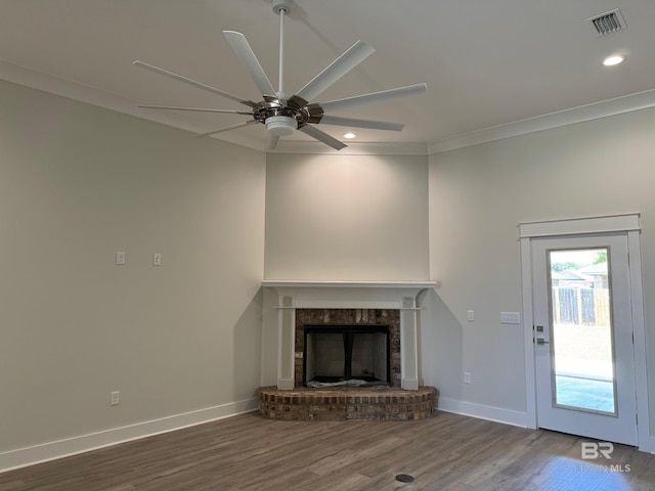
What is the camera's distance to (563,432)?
4.24 metres

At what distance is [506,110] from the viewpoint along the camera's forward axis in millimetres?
4371

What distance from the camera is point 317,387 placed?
5.06 metres

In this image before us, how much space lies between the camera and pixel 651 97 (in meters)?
3.88

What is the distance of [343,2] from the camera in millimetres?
2672

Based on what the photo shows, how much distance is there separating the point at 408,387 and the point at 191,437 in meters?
2.42

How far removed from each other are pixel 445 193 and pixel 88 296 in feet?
13.2

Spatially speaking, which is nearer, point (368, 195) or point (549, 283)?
point (549, 283)

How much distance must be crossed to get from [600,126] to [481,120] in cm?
111

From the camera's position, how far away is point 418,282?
5035 millimetres

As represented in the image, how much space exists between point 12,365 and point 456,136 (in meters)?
4.93

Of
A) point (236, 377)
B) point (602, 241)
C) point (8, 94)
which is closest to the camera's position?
point (8, 94)

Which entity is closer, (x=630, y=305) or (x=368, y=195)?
(x=630, y=305)

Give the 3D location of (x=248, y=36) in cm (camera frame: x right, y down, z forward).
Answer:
(-57, -149, 306)

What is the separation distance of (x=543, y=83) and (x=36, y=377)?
4.96 meters

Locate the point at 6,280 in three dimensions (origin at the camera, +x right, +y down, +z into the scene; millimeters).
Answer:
(-2548, 280, 3410)

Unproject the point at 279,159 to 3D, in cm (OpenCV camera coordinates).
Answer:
(-60, -109, 540)

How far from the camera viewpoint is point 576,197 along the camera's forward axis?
169 inches

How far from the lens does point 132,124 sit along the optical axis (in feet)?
13.8

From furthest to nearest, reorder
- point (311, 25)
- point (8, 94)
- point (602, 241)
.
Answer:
point (602, 241)
point (8, 94)
point (311, 25)

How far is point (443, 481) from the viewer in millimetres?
3209

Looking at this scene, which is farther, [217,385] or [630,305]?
[217,385]

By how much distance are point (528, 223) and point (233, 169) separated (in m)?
3.35
